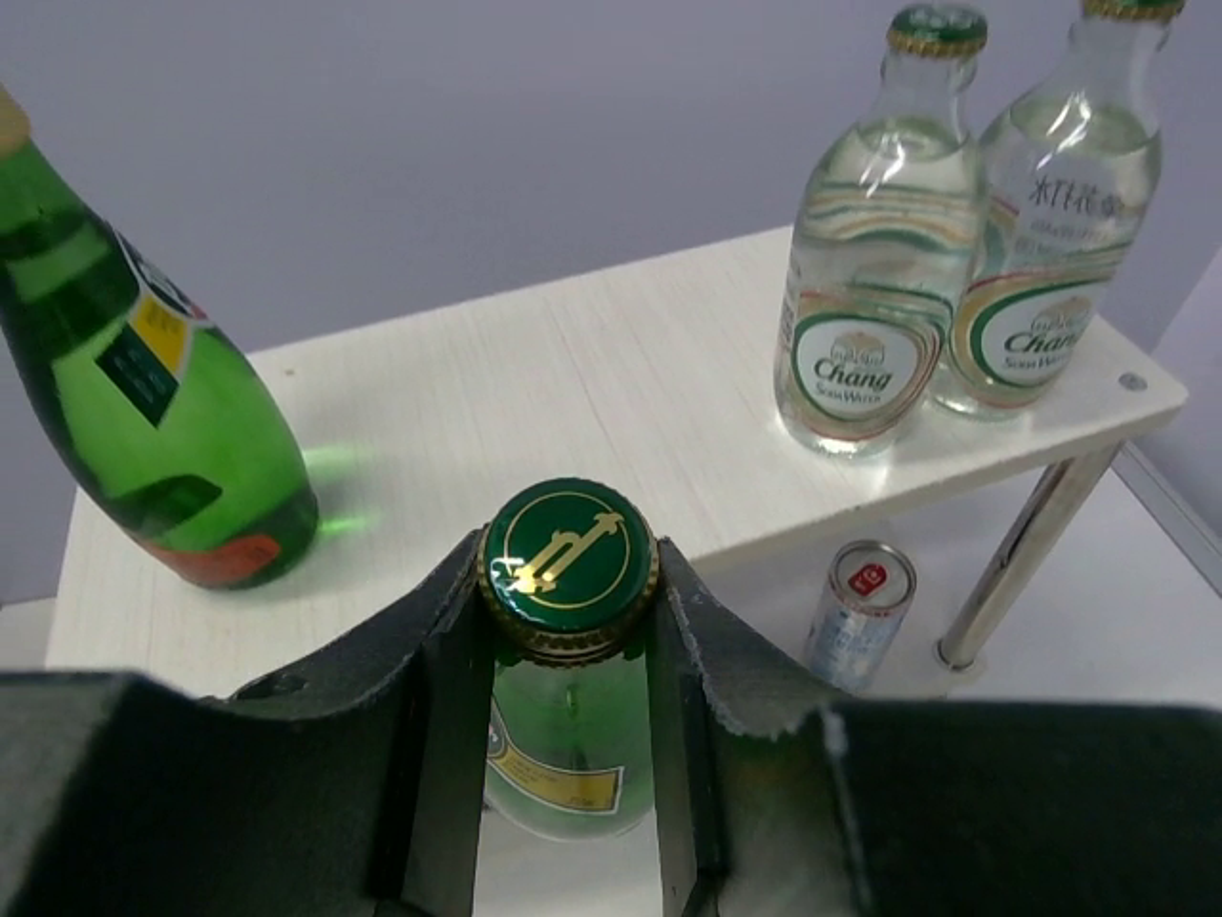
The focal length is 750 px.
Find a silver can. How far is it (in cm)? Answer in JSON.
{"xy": [871, 577], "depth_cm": 45.7}
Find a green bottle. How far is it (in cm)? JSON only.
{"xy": [569, 549], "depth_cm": 12.2}
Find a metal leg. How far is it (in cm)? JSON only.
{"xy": [1072, 478], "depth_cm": 39.0}
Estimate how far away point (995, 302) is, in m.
0.284
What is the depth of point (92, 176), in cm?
44.5
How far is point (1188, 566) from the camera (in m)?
0.669
